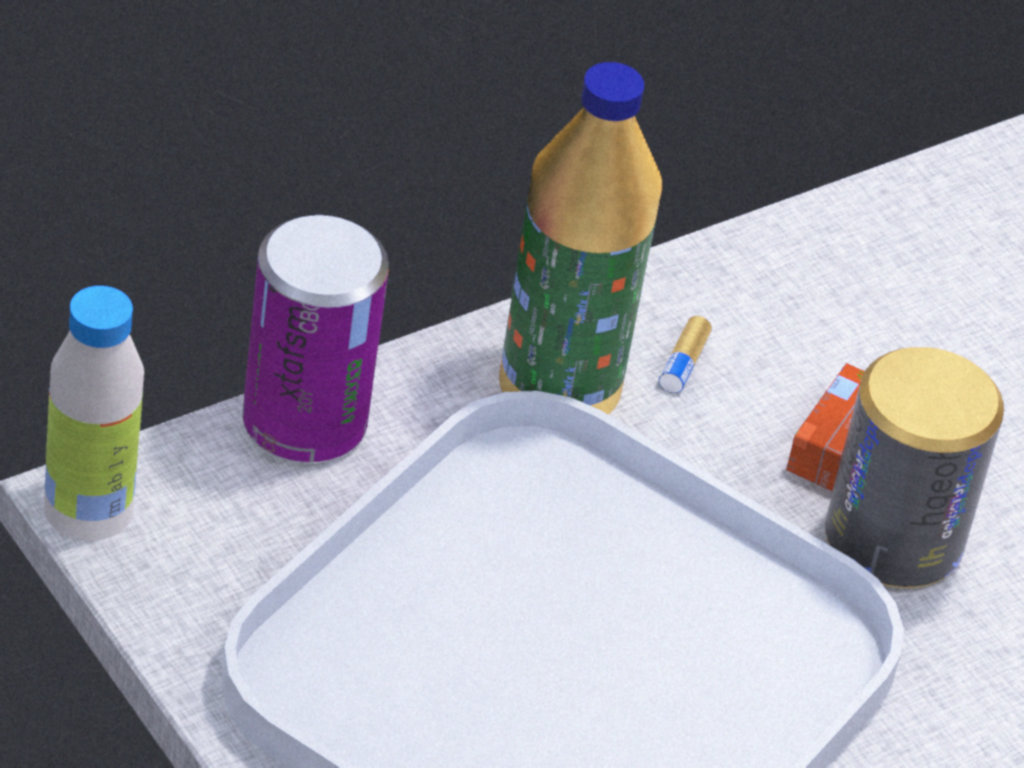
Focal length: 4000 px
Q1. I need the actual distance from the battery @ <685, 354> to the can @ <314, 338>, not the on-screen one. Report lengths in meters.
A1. 0.24 meters.

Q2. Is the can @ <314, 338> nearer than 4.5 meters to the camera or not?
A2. Yes.

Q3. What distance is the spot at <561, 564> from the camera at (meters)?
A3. 2.05 meters.

